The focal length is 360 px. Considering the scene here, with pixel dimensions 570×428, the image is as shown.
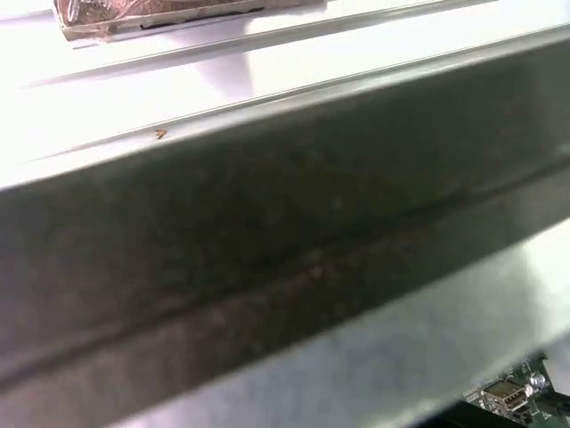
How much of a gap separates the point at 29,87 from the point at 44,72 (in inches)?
0.43

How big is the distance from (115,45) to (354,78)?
0.470ft

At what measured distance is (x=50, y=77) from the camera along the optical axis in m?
0.187

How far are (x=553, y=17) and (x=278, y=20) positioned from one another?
0.717 ft

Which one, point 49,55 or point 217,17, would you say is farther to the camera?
point 217,17

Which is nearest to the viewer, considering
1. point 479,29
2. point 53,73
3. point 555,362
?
point 53,73

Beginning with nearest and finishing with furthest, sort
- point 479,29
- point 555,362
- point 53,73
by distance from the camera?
1. point 53,73
2. point 555,362
3. point 479,29

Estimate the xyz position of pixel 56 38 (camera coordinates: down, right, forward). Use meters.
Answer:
(-0.097, -0.123, 0.190)

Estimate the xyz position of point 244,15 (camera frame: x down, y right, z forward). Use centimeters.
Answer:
(-12.4, -2.4, 21.5)

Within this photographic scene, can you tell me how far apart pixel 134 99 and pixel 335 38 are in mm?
131

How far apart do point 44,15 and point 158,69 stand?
64 mm

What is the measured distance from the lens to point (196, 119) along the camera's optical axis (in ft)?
0.662

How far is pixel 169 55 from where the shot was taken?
0.203 m

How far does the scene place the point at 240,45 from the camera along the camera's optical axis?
0.700 feet

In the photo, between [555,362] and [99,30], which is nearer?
[99,30]

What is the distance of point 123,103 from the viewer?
0.637 feet

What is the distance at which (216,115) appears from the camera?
204mm

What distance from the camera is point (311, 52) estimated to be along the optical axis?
0.733 feet

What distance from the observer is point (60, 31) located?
0.190 m

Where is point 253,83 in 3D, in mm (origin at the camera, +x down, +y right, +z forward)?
(-81, -18, 212)

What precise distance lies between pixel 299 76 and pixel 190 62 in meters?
0.066

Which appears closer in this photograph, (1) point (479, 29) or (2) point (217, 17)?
(2) point (217, 17)

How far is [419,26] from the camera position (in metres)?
0.244
